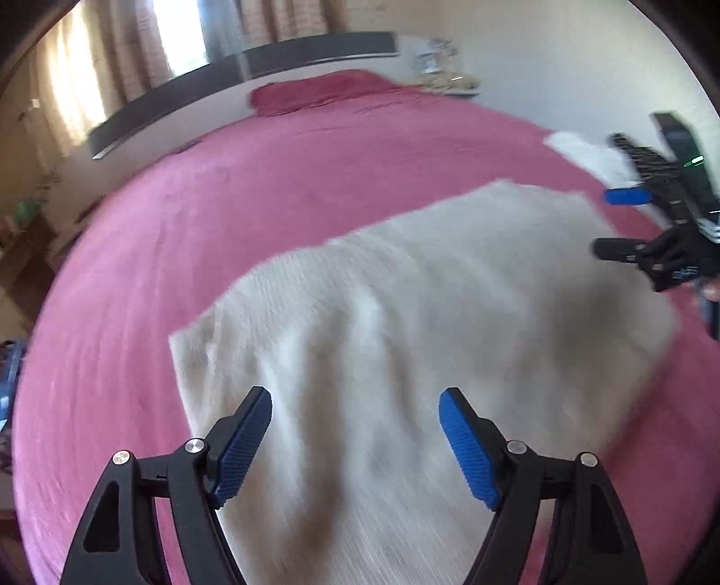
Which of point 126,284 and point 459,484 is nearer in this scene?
point 459,484

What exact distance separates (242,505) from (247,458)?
0.076 metres

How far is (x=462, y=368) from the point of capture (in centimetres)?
15.0

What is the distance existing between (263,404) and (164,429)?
0.140 m

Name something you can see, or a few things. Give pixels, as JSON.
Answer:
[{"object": "cream knitted garment", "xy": [405, 315]}, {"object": "pink bedspread", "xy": [270, 189]}]

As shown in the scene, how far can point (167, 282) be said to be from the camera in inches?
10.35

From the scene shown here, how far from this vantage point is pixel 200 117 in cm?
99.6

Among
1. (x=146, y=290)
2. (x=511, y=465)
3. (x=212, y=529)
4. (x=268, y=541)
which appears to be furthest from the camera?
(x=146, y=290)

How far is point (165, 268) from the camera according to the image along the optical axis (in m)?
0.281

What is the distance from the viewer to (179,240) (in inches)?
12.46

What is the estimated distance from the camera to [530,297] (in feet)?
0.570

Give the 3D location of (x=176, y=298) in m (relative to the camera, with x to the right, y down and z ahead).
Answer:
(-0.184, -0.013, 0.245)

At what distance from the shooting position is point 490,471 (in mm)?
61

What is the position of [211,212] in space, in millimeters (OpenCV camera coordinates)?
(-209, -144, 349)

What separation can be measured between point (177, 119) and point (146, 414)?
1.505 m

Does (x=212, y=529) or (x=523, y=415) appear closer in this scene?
(x=212, y=529)

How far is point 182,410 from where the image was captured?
0.172 m

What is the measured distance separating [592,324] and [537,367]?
7.1 centimetres
